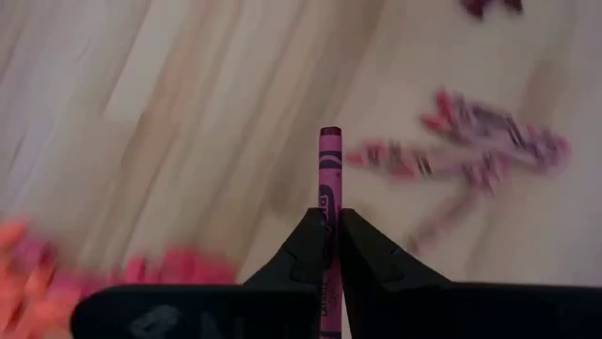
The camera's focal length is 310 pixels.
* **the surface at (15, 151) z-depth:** 7.3 in
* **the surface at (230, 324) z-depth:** 1.4 in
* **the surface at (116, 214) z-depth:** 7.3 in
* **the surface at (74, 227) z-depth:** 7.3 in
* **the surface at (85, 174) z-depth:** 7.3 in
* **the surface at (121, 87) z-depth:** 7.5 in
